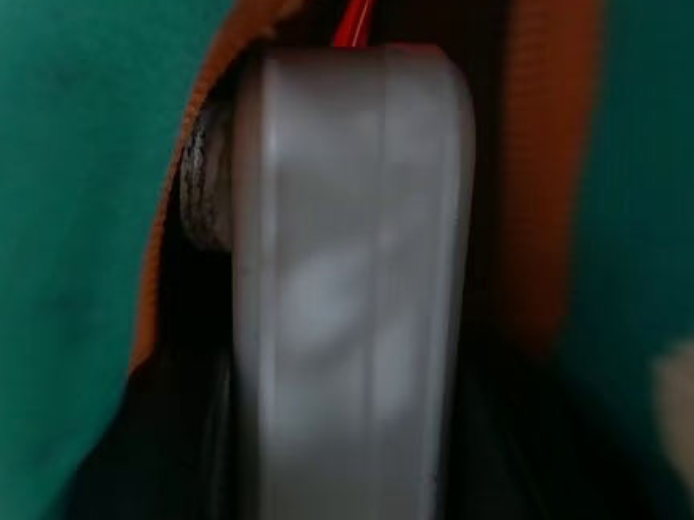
- 3D dist the surface at (429, 512) to the surface at (347, 270): 1.2 in.
- white box position in the image: (346, 371)
